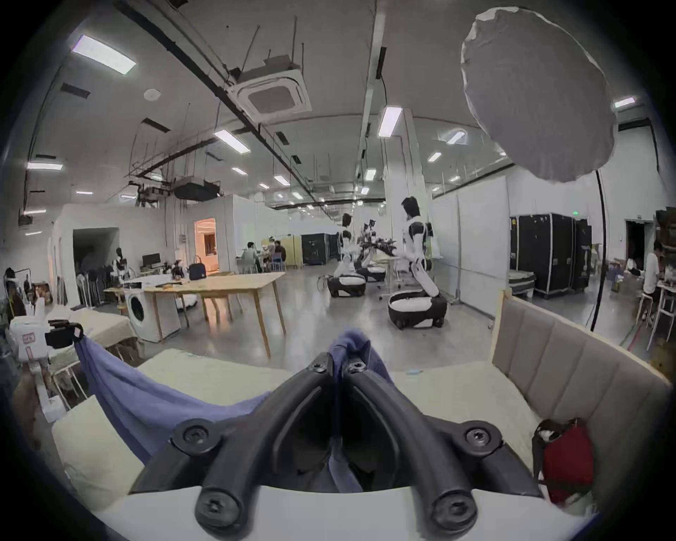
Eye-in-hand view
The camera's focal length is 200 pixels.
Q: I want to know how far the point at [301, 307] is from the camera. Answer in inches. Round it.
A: The camera is 134 in from the point at [301, 307].
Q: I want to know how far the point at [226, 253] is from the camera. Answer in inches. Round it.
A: The camera is 254 in from the point at [226, 253].
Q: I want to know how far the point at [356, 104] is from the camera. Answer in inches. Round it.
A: The camera is 168 in from the point at [356, 104].
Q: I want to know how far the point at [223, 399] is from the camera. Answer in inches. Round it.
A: The camera is 26 in from the point at [223, 399].
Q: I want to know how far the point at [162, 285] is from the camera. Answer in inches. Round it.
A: The camera is 72 in from the point at [162, 285].
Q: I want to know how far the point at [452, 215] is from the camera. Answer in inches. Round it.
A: The camera is 110 in from the point at [452, 215].
